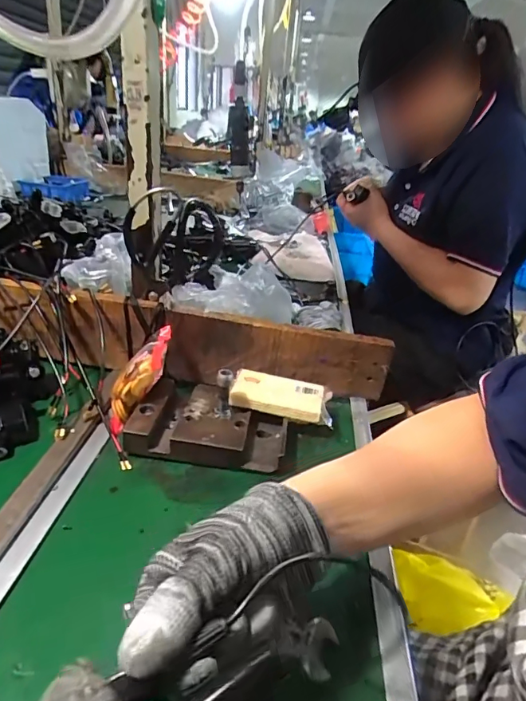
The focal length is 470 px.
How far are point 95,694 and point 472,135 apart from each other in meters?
0.890

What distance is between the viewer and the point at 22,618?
309 mm

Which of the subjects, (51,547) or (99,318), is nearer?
(51,547)

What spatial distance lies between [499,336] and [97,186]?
1275 millimetres

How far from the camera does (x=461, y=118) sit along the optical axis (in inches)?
35.17

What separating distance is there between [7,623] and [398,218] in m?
0.826

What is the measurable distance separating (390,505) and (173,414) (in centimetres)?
27.3

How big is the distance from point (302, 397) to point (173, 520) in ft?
0.590

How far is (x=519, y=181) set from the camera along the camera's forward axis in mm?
742

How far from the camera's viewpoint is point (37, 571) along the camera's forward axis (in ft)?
1.103

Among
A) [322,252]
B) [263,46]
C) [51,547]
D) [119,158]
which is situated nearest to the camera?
[51,547]

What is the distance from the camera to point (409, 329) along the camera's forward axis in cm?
89.8

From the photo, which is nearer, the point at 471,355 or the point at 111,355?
the point at 111,355

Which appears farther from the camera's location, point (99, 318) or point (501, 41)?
point (501, 41)

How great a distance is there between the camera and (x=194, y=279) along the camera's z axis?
523mm

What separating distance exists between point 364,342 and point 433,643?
0.285 metres

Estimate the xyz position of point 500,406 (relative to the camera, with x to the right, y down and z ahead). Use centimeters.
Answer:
(15.4, 3.6, 30.2)

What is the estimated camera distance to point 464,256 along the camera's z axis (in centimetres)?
77.0

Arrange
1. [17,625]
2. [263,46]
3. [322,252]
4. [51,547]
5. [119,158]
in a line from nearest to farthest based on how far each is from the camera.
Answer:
[17,625], [51,547], [322,252], [263,46], [119,158]

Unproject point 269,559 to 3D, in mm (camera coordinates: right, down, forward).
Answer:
(3, 102, 230)

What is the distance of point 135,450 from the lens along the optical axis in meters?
0.446

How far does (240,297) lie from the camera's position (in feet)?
1.731

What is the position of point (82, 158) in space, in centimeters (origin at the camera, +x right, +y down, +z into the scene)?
(-55.8, -59.4, 147.3)
